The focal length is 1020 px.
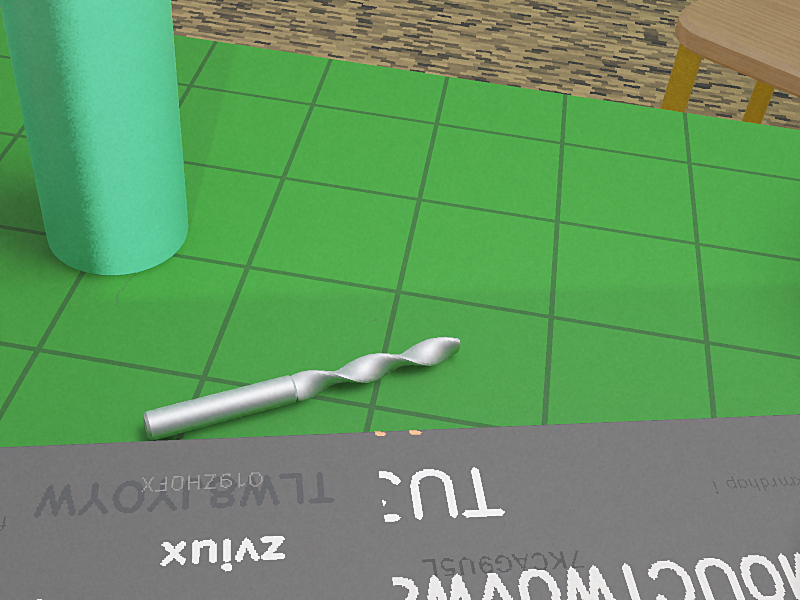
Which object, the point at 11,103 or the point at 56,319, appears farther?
the point at 11,103

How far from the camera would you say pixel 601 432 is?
0.172 meters

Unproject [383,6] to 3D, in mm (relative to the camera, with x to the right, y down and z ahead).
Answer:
(-33, -582, 2029)

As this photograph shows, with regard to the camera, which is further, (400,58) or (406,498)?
(400,58)

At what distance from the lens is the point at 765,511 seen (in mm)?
163

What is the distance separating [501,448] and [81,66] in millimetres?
113

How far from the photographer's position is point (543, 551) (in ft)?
0.505

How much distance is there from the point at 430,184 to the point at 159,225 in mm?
78

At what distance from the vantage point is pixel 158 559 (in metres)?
0.148

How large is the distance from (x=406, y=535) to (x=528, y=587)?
0.019 meters

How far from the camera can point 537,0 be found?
82.73 inches

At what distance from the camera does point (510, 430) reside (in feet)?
0.559

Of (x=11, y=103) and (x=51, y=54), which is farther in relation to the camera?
(x=11, y=103)

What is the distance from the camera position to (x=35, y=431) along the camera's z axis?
0.208 m

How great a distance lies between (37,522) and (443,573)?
2.37 inches

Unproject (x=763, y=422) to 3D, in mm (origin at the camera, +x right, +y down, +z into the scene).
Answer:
(63, 21, 176)

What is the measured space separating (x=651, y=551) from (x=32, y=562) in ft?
0.299

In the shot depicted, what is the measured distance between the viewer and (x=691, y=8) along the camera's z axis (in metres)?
1.122

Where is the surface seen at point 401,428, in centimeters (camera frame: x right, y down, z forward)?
(0.0, 2.7, 21.7)

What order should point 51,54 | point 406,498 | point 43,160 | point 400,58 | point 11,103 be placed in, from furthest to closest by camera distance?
point 400,58 → point 11,103 → point 43,160 → point 51,54 → point 406,498

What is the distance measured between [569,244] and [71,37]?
0.434 ft

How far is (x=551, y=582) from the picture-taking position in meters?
0.150

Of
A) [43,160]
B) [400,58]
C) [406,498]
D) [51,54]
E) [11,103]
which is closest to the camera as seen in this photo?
[406,498]
